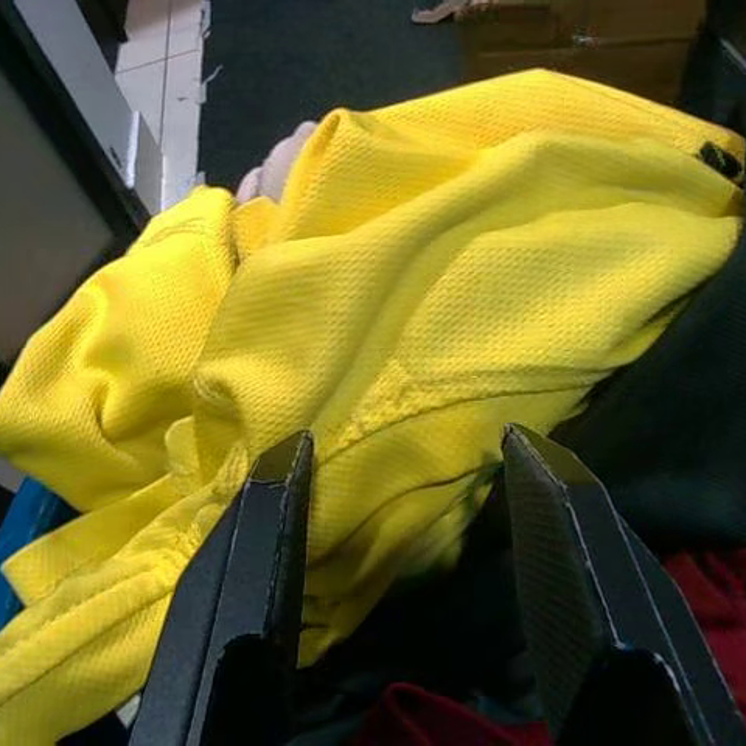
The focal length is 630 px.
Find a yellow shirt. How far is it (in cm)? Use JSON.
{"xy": [451, 296], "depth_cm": 12.0}
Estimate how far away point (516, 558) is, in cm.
10.1
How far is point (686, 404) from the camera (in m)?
0.127
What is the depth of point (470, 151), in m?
0.141
